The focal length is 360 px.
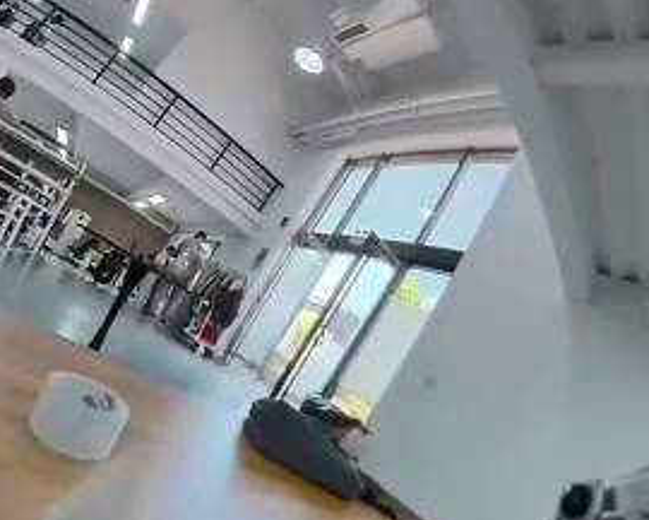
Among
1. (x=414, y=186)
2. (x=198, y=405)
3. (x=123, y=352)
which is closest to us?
(x=198, y=405)

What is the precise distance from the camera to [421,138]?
218.49 inches

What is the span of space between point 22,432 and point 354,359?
4234 millimetres

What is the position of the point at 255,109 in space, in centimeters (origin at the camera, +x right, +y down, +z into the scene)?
(-112.5, -266.8, 646.4)

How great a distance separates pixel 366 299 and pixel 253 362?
1892 millimetres

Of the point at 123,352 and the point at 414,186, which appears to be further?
the point at 414,186

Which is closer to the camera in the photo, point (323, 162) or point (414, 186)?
point (414, 186)

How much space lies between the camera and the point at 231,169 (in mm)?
6585

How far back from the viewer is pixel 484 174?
495.5cm

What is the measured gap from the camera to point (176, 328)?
208.18 inches

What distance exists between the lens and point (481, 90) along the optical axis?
4.65m

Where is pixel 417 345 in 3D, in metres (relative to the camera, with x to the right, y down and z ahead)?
(0.940, 0.816, 3.562)

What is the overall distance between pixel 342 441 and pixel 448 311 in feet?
5.45

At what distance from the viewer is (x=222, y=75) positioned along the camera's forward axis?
5.97 meters

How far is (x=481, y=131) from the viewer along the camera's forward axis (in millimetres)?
4912

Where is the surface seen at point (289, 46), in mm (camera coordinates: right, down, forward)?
(-500, -3668, 6220)

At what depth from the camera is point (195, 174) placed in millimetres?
6066

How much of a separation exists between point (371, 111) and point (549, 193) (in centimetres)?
406.1

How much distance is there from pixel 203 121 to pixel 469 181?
13.757 feet

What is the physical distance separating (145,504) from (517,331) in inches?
130.90

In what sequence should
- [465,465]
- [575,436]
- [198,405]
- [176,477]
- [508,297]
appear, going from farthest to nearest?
[508,297] → [465,465] → [575,436] → [198,405] → [176,477]

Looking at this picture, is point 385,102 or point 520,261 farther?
point 385,102

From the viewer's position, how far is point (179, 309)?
5422mm
